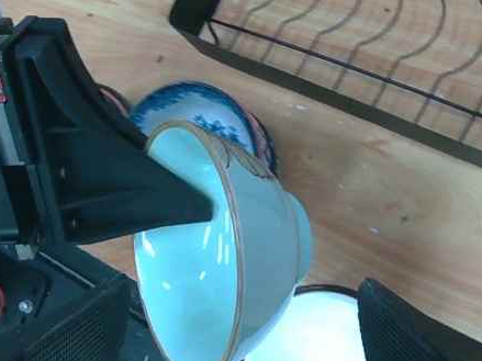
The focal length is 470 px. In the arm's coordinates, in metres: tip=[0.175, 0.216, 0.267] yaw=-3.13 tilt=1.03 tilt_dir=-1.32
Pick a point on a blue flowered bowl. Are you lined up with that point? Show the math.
Blue flowered bowl: at (192, 101)
Where the gripper would land, going straight down: (295, 285)
Gap right in the image ~ -0.114 m
Gap up in the image ~ 0.137 m
Image right, in the arm's axes = (cos(yaw), sin(yaw)) = (cos(-3.13), sin(-3.13)) = (-1.000, -0.012)
Image up, in the arm's axes = (-sin(yaw), cos(yaw)) = (0.012, -1.000)
Move = gap right * image right + gap up * image up = -0.114 * (-1.000, -0.012) + 0.137 * (0.012, -1.000) = (0.116, -0.136) m
Goal = tip + move = (0.175, 0.216) + (0.116, -0.136) = (0.291, 0.080) m
Length of the move = sqrt(0.116**2 + (-0.136)**2) = 0.179 m
Lined up (within 0.02 m)? 0.179 >= 0.02, so no
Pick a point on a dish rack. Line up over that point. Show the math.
Dish rack: at (428, 48)
Where the gripper would land, going straight down: (295, 285)
Gap right in the image ~ 0.054 m
Gap up in the image ~ 0.189 m
Image right, in the arm's axes = (cos(yaw), sin(yaw)) = (cos(-3.13), sin(-3.13)) = (-1.000, -0.012)
Image up, in the arm's axes = (-sin(yaw), cos(yaw)) = (0.012, -1.000)
Move = gap right * image right + gap up * image up = 0.054 * (-1.000, -0.012) + 0.189 * (0.012, -1.000) = (-0.052, -0.190) m
Goal = tip + move = (0.175, 0.216) + (-0.052, -0.190) = (0.123, 0.026) m
Length of the move = sqrt((-0.052)**2 + (-0.190)**2) = 0.197 m
Lined up before moving (within 0.02 m)? 0.197 >= 0.02, so no
